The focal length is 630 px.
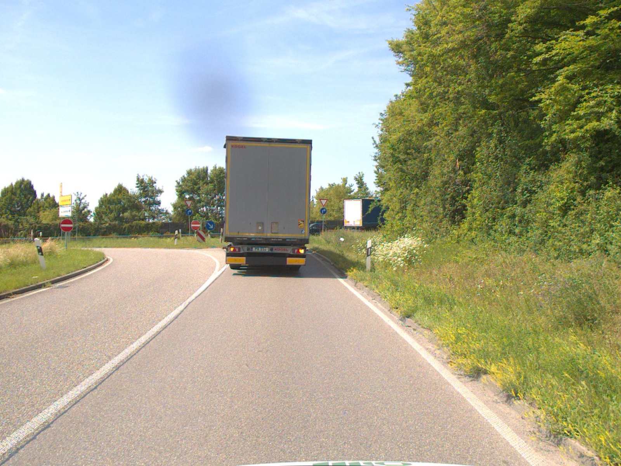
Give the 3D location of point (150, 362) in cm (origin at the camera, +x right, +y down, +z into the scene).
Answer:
(-179, 138, 705)

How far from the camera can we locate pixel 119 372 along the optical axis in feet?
21.6

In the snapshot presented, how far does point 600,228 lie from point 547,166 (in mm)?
5293

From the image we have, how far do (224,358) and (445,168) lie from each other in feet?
54.7

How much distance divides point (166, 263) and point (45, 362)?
17574 millimetres

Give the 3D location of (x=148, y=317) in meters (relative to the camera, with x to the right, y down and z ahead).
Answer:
(-2.73, 1.35, 10.66)

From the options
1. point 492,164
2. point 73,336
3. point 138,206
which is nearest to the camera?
point 73,336

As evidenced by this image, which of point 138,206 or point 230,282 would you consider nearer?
point 230,282

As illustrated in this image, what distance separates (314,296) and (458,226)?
9.00 m

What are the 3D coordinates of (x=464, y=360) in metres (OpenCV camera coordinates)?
(1.62, 1.28, 6.55)

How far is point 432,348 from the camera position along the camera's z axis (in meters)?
8.05

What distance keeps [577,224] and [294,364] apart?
764 centimetres

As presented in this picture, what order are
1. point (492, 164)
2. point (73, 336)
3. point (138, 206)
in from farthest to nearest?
point (138, 206) → point (492, 164) → point (73, 336)

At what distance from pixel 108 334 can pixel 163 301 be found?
380cm

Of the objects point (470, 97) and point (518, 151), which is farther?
point (470, 97)

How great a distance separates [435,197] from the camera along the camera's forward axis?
25044 mm

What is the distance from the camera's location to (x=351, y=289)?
622 inches

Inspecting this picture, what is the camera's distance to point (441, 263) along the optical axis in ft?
63.2

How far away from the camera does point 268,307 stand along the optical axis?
38.7 feet

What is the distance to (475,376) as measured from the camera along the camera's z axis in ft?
20.9

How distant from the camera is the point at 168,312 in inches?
439

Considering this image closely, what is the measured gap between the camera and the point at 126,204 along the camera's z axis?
7971cm

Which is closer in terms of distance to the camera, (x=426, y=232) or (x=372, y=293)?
(x=372, y=293)
